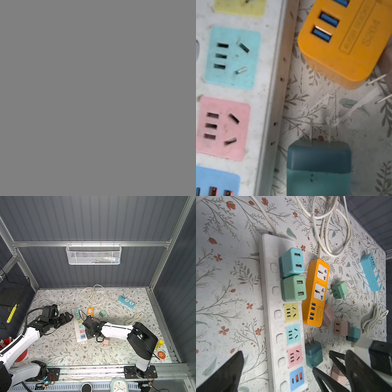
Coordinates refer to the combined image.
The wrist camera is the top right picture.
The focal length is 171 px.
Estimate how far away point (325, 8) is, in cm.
10.3
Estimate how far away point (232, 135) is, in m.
0.108
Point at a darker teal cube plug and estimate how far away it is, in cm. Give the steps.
Location: (318, 182)
Opposite edges: (286, 179), (350, 184)
Span in the image = √((350 - 286)² + (184 - 179)²) = 64 px
Real span ≈ 4.0 cm
Distance from the camera = focal length × real span / span in the image = 171 × 4.0 / 64 = 10.7 cm
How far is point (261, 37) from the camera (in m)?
0.106
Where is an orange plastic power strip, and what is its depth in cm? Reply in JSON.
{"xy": [347, 31], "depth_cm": 10.1}
